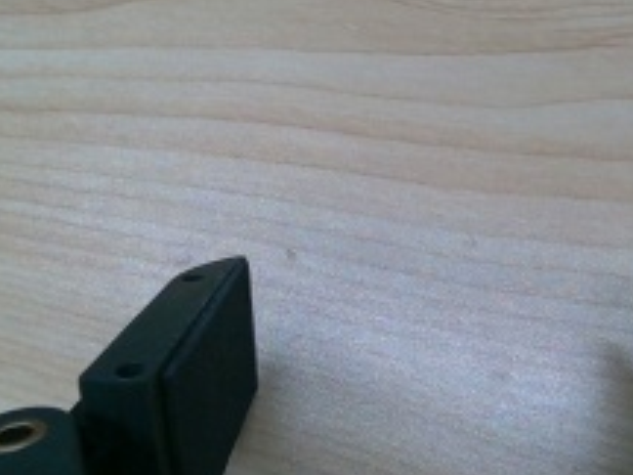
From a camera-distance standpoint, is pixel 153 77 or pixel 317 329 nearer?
pixel 317 329

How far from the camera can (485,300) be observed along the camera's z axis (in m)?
0.11

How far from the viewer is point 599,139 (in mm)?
128

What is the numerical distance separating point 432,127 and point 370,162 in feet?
0.05

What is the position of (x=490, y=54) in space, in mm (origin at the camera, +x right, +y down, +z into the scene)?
(40, -42, 143)

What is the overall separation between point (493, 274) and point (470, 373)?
2.0cm

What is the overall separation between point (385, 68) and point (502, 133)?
0.101 ft

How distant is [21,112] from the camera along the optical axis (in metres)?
0.15

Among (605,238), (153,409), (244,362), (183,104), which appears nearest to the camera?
(153,409)

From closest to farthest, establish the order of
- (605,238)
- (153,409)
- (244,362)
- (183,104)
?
(153,409)
(244,362)
(605,238)
(183,104)

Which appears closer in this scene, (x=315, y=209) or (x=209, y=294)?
(x=209, y=294)

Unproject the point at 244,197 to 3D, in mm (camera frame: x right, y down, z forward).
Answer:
(-14, -8, 129)

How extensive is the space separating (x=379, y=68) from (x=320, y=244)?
0.05m

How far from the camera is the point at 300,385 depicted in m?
0.11

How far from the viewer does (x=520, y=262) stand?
0.12 meters

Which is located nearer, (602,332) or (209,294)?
(209,294)

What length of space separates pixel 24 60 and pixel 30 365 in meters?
0.07

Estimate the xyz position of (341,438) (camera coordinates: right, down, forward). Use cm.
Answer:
(0.4, 3.3, 10.2)

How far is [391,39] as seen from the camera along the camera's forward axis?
0.15 meters

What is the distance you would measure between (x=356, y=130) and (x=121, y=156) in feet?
0.16

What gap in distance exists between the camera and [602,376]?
10.2 cm

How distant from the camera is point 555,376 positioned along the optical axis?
0.338ft

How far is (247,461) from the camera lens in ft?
0.33
